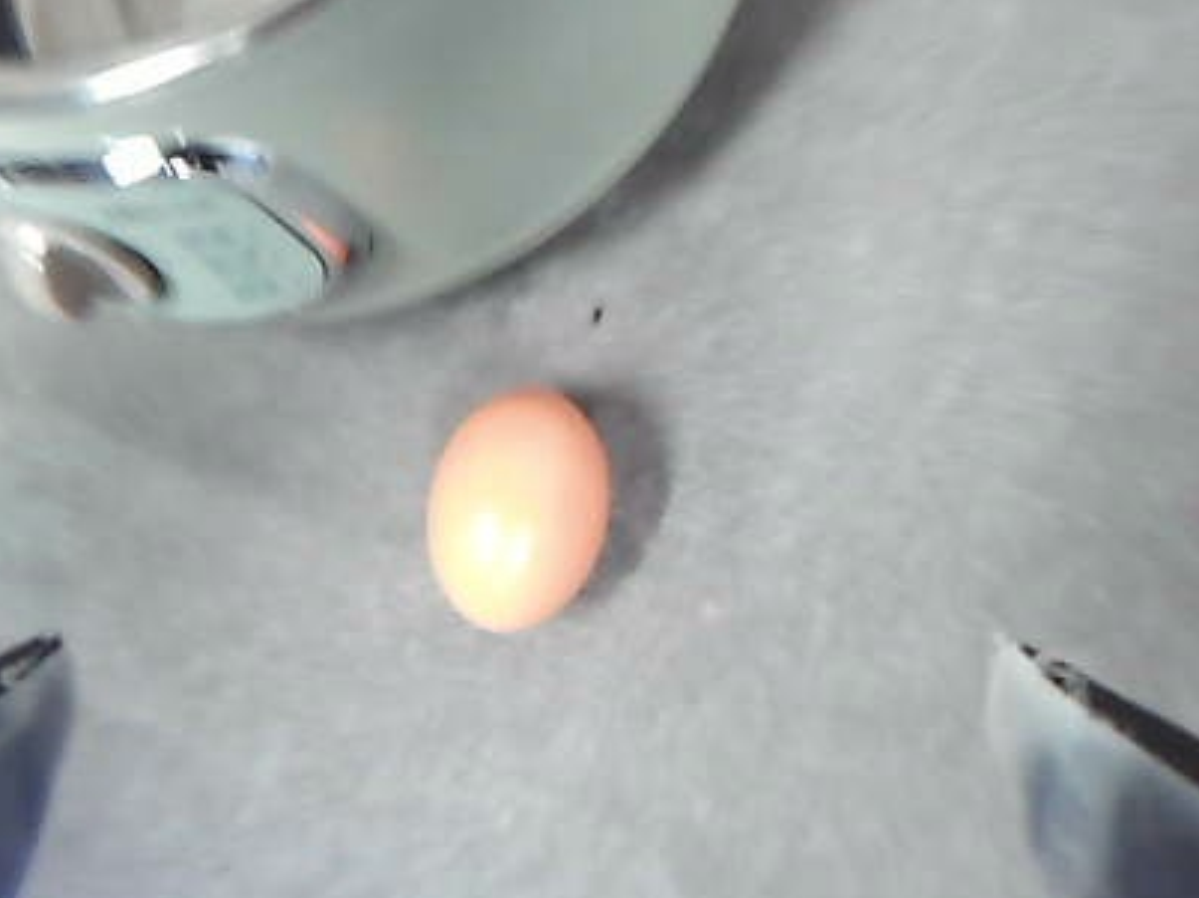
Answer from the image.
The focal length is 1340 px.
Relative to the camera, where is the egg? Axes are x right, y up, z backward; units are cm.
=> [-0.9, -1.5, -31.1]
